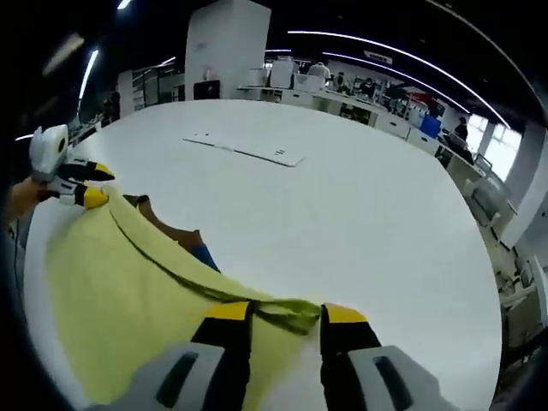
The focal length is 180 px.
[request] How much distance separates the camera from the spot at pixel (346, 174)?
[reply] 11.4 in.
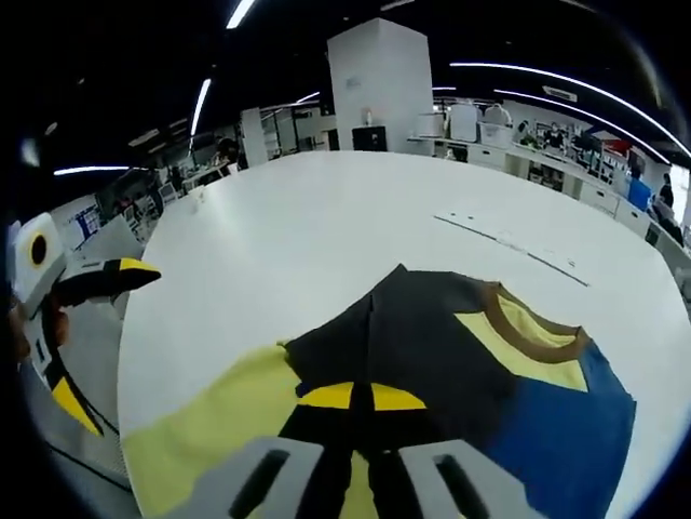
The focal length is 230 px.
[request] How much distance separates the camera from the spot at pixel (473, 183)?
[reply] 22.3 in.
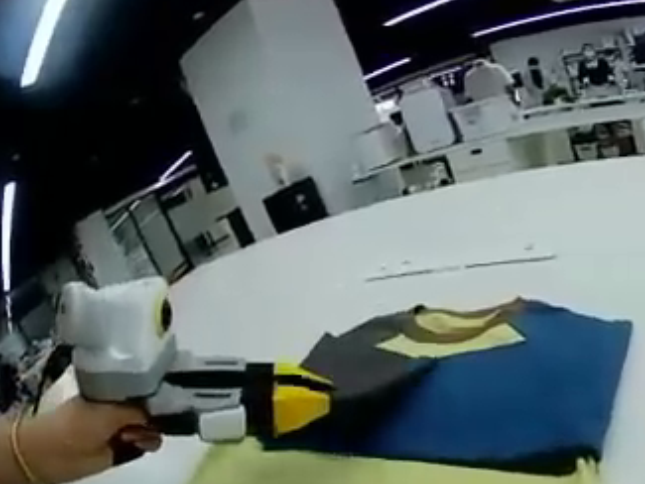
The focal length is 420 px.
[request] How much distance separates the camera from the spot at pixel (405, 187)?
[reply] 128.3 in.
